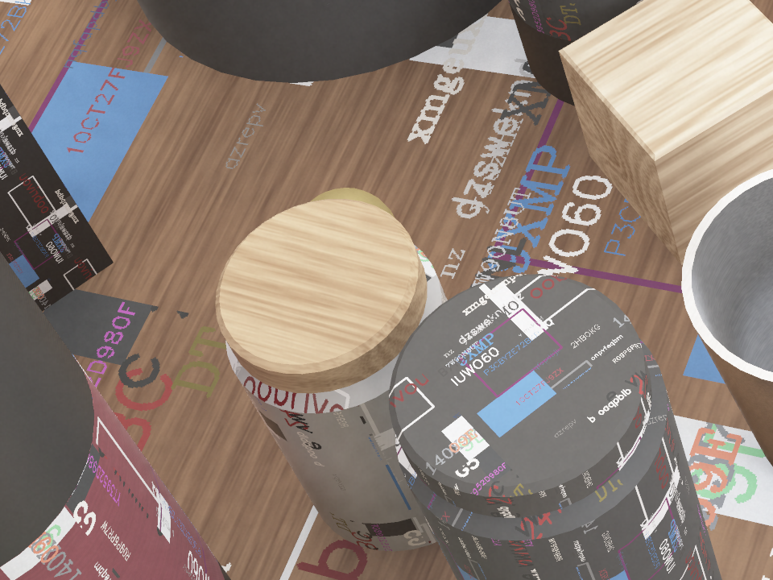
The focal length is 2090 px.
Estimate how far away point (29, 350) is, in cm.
53.3
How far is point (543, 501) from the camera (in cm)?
53.1
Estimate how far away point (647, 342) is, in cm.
72.4
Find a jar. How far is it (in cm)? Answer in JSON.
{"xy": [545, 439], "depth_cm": 53.3}
